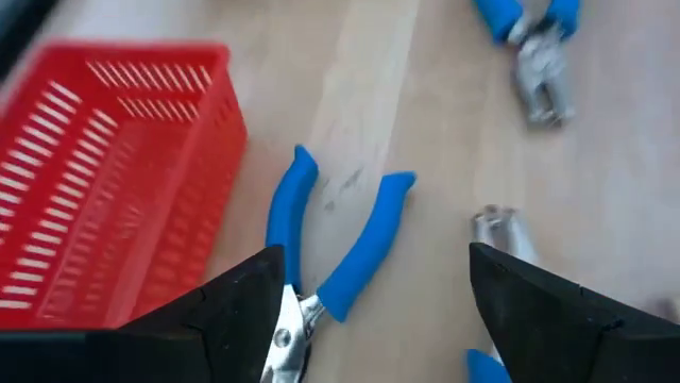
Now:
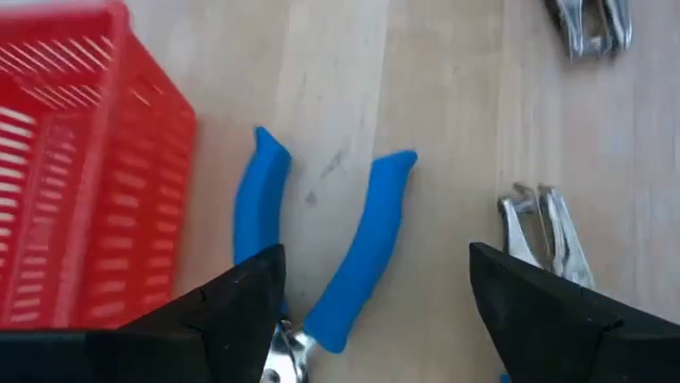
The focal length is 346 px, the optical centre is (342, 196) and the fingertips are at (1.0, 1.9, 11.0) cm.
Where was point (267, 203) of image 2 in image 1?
[297, 202]
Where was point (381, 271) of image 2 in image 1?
[381, 261]
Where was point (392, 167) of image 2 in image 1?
[396, 183]
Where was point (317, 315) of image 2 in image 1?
[325, 290]
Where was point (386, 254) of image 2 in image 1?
[385, 249]
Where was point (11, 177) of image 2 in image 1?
[90, 165]
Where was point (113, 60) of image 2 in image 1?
[206, 90]
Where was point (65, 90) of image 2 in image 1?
[152, 105]
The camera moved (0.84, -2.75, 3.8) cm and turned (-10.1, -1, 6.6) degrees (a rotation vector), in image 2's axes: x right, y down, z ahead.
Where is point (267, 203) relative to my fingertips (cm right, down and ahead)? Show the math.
Same point in image 1: (297, 202)
Lens distortion: small
Without the rotation = (297, 202) rotated by (10.1, 1, -6.6) degrees = (300, 146)
Disparity in y = 146 - 203 = -57 px
Pixels from centre = 146 - 196 = -50 px
Depth = (focal length * move down - pixels from centre * move ahead) / disparity = (346 * (-2.75) - (-50) * 3.8) / (-57) = (-951.5 - (-190)) / (-57) = -761.5 / (-57) = 13.4 cm
Right of the camera = (x - centre x) * depth / focal length = (267 - 342) * 13.4 / 346 = -2.9 cm
Down from the camera = (y - centre y) * depth / focal length = (203 - 196) * 13.4 / 346 = 0.3 cm
Offset = (right, down, depth) - fingertips = (-2.9, 0.3, 13.4) - (1.0, 1.9, 11.0) = (-3.9, -1.6, 2.4) cm
Would the fingertips close on that exact spot? no
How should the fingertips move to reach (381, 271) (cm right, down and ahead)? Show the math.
Same point in image 1: (381, 261)
Lens distortion: small
Without the rotation = (381, 261) rotated by (10.1, 1, -6.6) degrees = (390, 194)
Disparity in y = 194 - 271 = -77 px
Pixels from centre = 194 - 196 = -2 px
Depth = (focal length * move down - pixels from centre * move ahead) / disparity = (346 * (-2.75) - (-2) * 3.8) / (-77) = (-951.5 - (-7.6)) / (-77) = -943.9 / (-77) = 12.3 cm
Right of the camera = (x - centre x) * depth / focal length = (381 - 342) * 12.3 / 346 = 1.4 cm
Down from the camera = (y - centre y) * depth / focal length = (271 - 196) * 12.3 / 346 = 2.7 cm
Offset = (right, down, depth) - fingertips = (1.4, 2.7, 12.3) - (1.0, 1.9, 11.0) = (0.4, 0.8, 1.3) cm
Would the fingertips close on that exact spot? maybe
